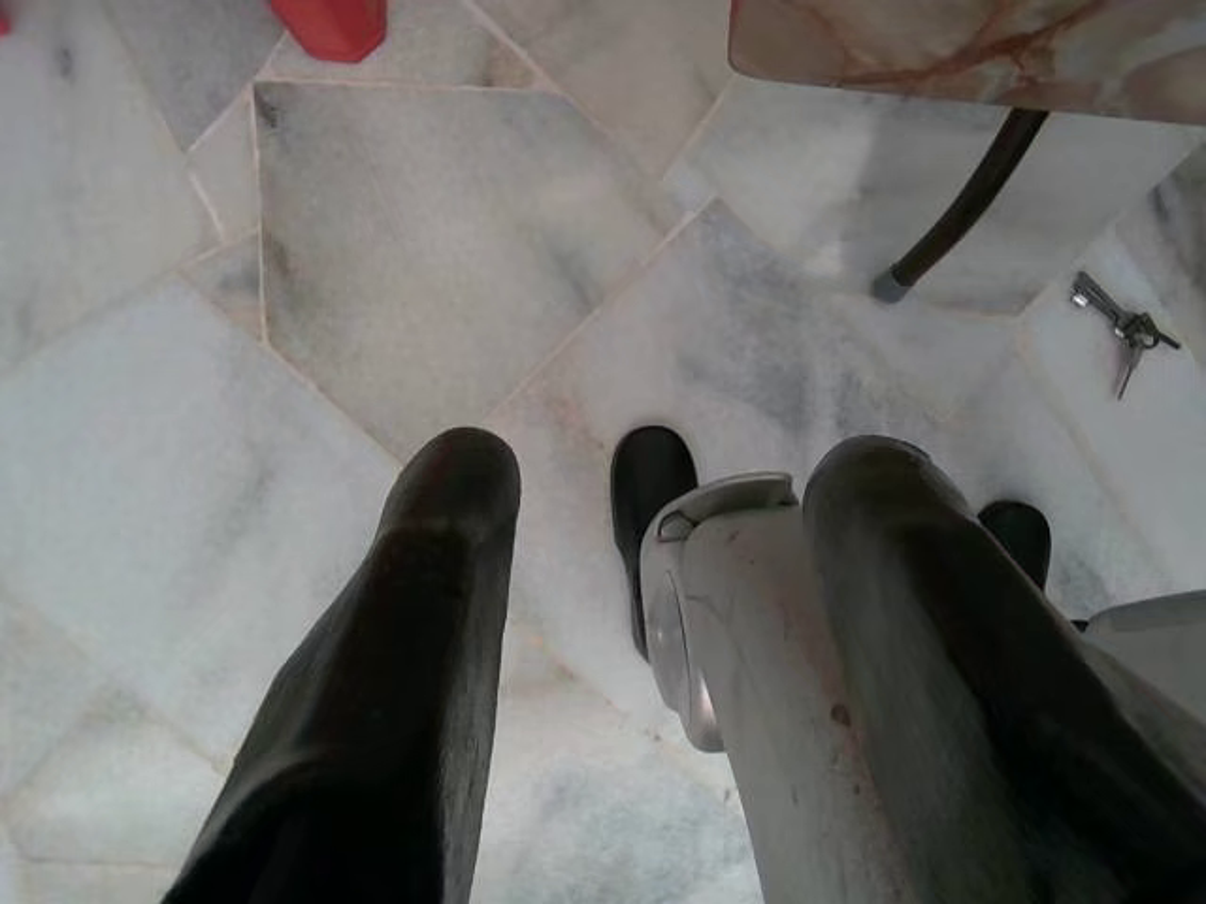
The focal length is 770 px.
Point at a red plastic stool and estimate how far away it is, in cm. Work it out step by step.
Position in the image: (332, 29)
Opposite edges: (291, 31), (385, 31)
Size in the image = 385 − 291 = 94 px
Actual size ≈ 7.2 cm
Depth = focal length × actual size / size in the image = 770 × 7.2 / 94 = 59.0 cm
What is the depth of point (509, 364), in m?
0.635
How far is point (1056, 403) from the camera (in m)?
0.654
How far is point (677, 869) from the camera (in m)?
0.649
